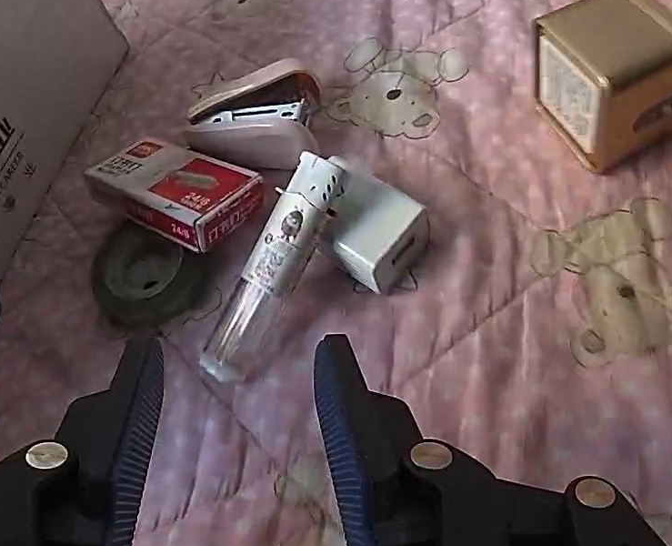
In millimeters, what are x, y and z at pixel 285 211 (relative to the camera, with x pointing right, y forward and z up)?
(-16, 179, 20)

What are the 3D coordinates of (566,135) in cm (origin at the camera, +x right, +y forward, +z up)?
(9.2, 20.3, 5.1)

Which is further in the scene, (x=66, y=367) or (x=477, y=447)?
(x=66, y=367)

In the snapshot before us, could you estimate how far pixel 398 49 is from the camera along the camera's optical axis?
24.6 centimetres

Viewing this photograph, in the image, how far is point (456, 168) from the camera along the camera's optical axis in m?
0.207

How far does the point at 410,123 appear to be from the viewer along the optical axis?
8.69 inches

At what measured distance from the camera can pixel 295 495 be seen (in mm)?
164

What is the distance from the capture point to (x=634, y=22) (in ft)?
0.543

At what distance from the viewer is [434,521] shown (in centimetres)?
7.6

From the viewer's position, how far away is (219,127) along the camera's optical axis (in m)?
0.218

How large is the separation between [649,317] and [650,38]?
93mm

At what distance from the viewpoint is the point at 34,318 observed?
215mm

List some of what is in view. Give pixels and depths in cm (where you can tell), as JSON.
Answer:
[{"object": "staple box", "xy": [178, 194], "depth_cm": 19.8}, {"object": "clear tube", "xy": [274, 262]}, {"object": "stapler", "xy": [255, 116], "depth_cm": 21.9}, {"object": "gold tin", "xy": [610, 71], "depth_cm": 15.9}, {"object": "white charger", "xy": [378, 235], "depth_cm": 17.9}, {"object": "dark round disc", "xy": [146, 276], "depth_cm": 20.5}]

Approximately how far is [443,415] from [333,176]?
0.270 ft

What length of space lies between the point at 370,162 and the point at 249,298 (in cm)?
7.6

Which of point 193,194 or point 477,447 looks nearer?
point 477,447

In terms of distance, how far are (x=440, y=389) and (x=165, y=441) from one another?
0.092 m

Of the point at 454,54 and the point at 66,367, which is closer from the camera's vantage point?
the point at 66,367
